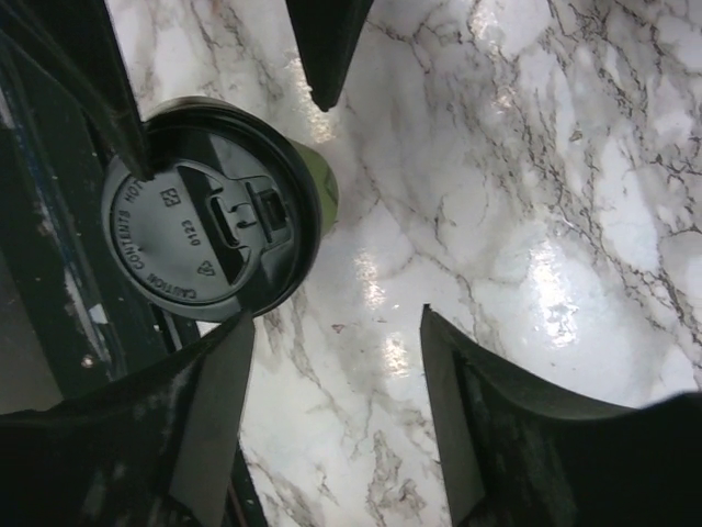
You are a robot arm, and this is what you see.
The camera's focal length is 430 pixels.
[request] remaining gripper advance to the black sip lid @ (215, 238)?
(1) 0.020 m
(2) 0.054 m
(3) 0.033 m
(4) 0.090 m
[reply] 3
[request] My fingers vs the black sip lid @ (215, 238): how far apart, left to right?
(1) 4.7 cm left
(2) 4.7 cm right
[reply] 1
